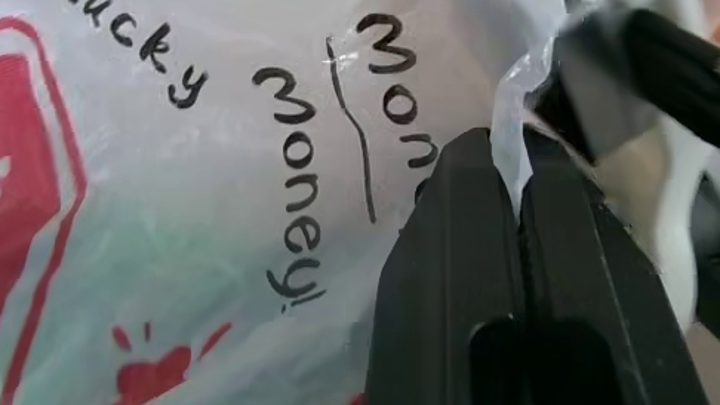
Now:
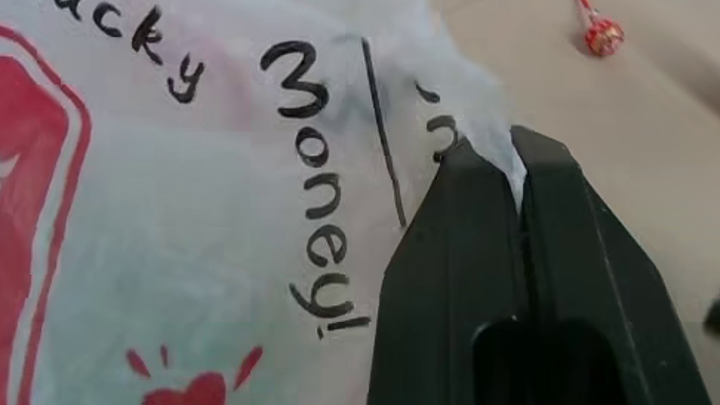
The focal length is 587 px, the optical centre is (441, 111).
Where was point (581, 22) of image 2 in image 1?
out of view
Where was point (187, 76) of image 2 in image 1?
moved
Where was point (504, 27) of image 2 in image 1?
out of view
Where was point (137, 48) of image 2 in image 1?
moved
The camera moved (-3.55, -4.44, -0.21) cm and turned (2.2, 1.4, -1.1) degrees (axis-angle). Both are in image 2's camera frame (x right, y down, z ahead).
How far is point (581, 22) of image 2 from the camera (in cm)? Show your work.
Same point in image 1: out of view, so can't triangulate
Depth ≈ 42.2 cm
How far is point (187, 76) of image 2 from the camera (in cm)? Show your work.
Same point in image 1: it moved, so can't triangulate
Depth ≈ 11.2 cm
